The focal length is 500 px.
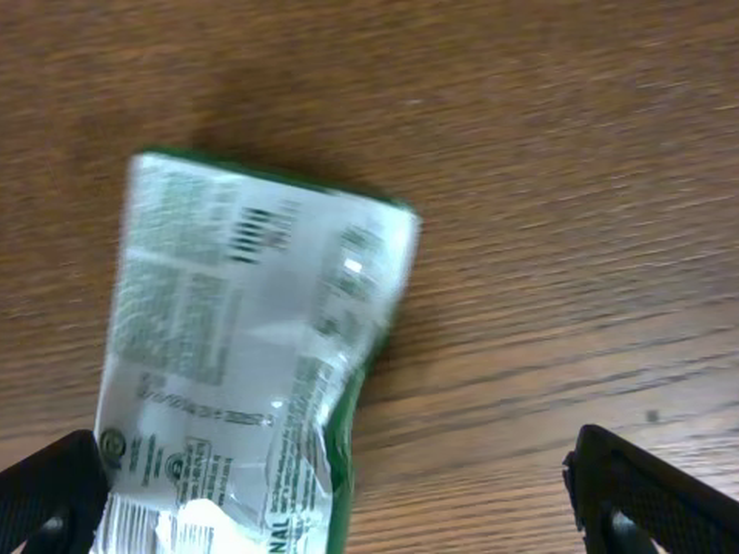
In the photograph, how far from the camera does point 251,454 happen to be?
0.09 meters

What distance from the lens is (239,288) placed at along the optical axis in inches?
3.54

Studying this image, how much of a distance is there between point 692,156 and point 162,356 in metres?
0.13

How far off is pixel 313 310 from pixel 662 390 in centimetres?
9.2

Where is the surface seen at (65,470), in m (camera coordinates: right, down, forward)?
(-0.051, 0.032, 0.080)

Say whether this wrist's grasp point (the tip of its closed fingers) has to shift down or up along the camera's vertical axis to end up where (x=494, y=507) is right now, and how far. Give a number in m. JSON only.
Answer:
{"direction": "down", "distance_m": 0.025}

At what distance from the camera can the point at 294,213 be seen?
3.59 inches

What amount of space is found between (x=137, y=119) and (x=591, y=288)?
11.7 centimetres

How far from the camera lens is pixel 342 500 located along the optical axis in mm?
96

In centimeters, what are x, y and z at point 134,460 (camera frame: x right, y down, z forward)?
(-4.3, 3.4, 9.0)

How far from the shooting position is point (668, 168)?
0.12 meters

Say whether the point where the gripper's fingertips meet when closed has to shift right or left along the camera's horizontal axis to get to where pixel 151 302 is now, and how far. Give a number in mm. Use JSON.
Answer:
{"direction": "left", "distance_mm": 34}

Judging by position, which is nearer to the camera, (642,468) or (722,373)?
(642,468)

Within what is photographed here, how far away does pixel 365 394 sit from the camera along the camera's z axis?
12.5 centimetres

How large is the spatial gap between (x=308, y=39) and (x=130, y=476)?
10.1 cm

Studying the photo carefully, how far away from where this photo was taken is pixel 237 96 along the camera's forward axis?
0.384ft

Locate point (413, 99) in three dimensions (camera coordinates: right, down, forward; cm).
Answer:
(1.0, -4.2, 11.8)

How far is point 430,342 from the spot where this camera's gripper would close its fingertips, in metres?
0.04

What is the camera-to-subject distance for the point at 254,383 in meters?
0.09

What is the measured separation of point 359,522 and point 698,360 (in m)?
0.09

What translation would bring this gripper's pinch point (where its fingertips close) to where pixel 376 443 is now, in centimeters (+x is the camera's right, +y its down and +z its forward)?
(0.8, 0.8, 3.1)

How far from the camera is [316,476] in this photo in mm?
93

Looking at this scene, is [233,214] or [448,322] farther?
[448,322]

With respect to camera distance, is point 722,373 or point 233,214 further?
point 722,373
